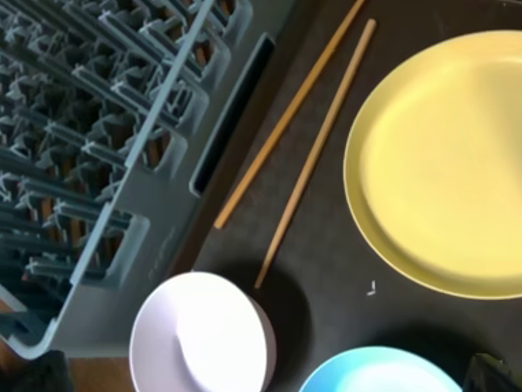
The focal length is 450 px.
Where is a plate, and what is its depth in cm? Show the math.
Pixel: (500, 154)
Opposite edges: (500, 30), (500, 299)
Size in pixels = 299 − 30 = 269 px
Real size ≈ 18.6 cm
Depth = focal length × real size ÷ size in pixels = 450 × 18.6 ÷ 269 = 31.1 cm
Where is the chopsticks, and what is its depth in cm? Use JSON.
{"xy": [318, 142], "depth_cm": 36.5}
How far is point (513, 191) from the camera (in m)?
0.301
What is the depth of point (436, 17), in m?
0.347
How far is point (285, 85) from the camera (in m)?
0.390
